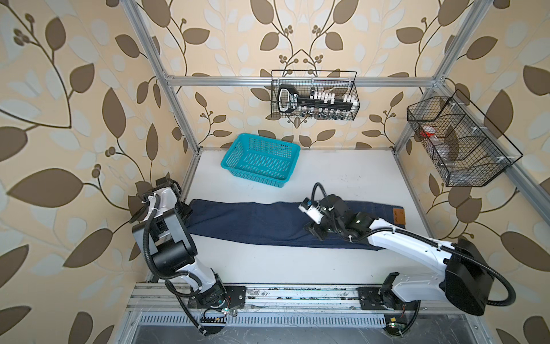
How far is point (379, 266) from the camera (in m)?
0.86
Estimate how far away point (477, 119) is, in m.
0.75
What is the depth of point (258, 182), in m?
1.06
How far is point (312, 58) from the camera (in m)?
0.88
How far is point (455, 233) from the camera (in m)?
0.86
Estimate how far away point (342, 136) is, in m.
1.20
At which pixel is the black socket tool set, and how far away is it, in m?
(314, 105), 0.860 m
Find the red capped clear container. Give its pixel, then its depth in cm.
(428, 131), 82.4 cm
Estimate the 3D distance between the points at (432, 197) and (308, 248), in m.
0.64
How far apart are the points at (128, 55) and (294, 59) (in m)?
0.61
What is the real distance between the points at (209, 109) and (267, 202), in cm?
55.6
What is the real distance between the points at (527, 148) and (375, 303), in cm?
66.4
